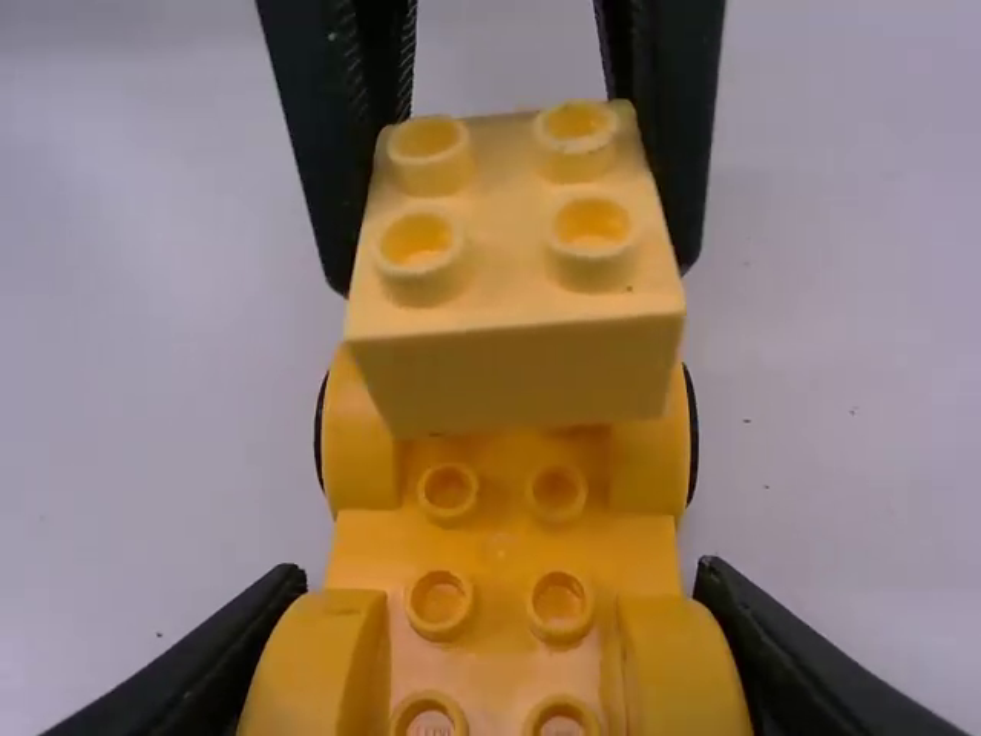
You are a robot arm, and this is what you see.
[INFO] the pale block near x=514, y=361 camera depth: 6.0 centimeters
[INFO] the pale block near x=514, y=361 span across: 3.2 centimeters
